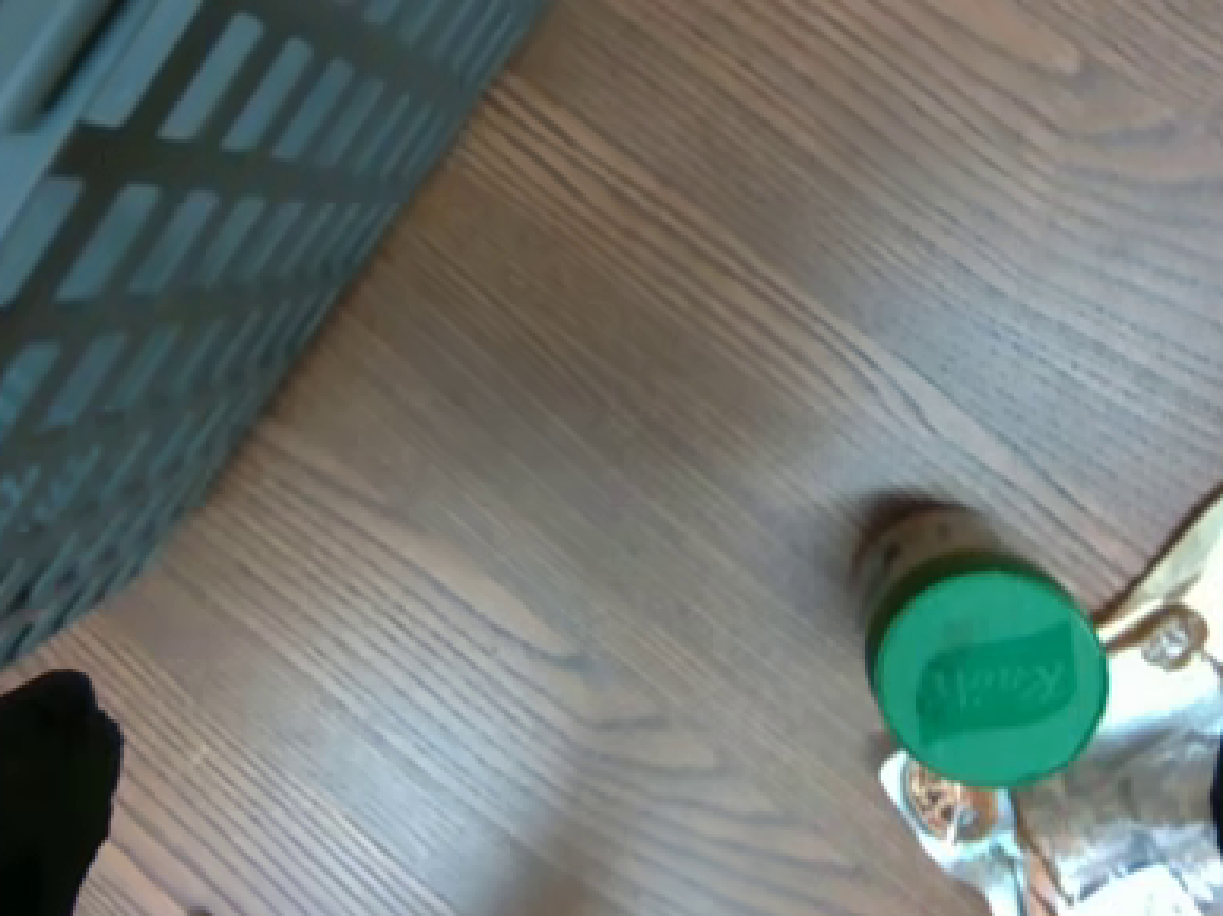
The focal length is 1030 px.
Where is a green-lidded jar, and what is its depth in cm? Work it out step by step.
Location: (980, 638)
Endpoints: (890, 731), (1045, 576)
Size in pixels = sqrt((1045 - 890)^2 + (731 - 576)^2) = 219 px
True size ≈ 6.4 cm
Depth = focal length * true size / size in pixels = 1030 * 6.4 / 219 = 30.1 cm
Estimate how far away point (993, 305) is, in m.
0.37
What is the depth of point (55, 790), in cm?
8.8
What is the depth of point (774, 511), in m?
0.39
